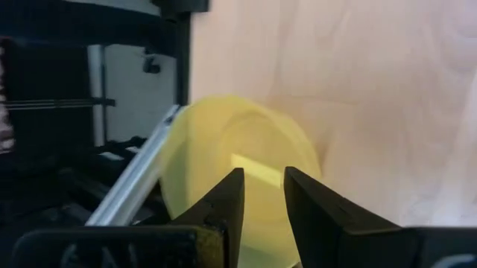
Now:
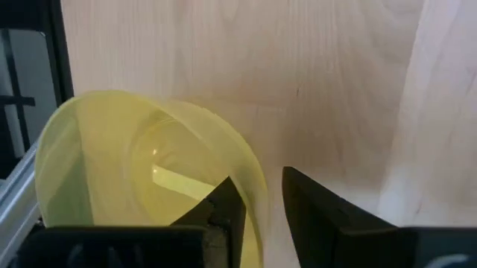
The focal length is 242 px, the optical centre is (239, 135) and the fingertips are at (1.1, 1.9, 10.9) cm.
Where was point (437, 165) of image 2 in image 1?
out of view
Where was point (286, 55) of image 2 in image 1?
[369, 60]
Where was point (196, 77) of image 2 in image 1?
[289, 78]
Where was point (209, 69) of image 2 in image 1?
[301, 73]
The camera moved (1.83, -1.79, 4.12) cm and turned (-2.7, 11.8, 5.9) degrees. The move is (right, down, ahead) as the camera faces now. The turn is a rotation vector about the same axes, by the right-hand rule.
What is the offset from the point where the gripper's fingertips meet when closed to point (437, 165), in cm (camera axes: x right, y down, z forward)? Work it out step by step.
Same point in image 1: out of view, so can't triangulate
Depth by eye: about 9.2 cm
Right of the camera = (x - centre x) * depth / focal length = (437 - 239) * 9.2 / 242 = 7.5 cm
Down from the camera = (y - centre y) * depth / focal length = (165 - 135) * 9.2 / 242 = 1.1 cm
From the fingertips = (right, down, depth) - fingertips = (7.5, 1.1, 9.2) - (1.1, 1.9, 10.9) = (6.4, -0.8, -1.7) cm
Between the fingers? no
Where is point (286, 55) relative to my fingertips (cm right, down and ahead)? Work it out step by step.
Same point in image 1: (369, 60)
Lens distortion: small, but there's too little parallax to triangulate reliably
Depth by eye: about 10.6 cm
Right of the camera = (x - centre x) * depth / focal length = (286 - 239) * 10.6 / 242 = 2.1 cm
Down from the camera = (y - centre y) * depth / focal length = (55 - 135) * 10.6 / 242 = -3.5 cm
From the fingertips = (right, down, depth) - fingertips = (2.1, -3.5, 10.6) - (1.1, 1.9, 10.9) = (1.0, -5.4, -0.3) cm
Between the fingers? no
